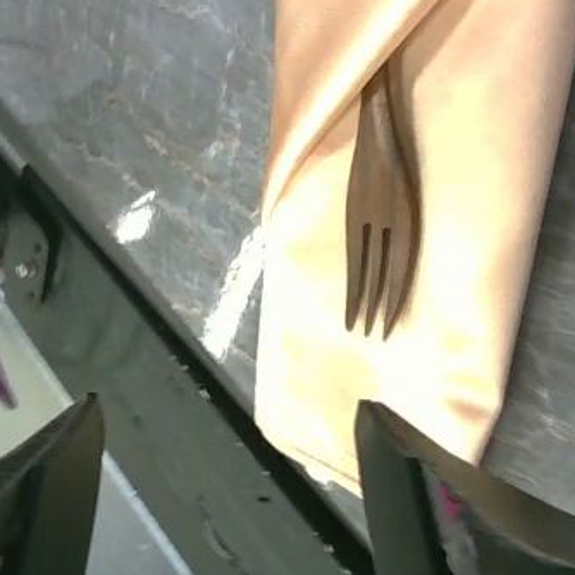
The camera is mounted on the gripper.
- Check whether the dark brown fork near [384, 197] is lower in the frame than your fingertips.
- no
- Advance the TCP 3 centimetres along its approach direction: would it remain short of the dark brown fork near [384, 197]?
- yes
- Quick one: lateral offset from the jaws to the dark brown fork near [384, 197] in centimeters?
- right by 4.5 centimetres
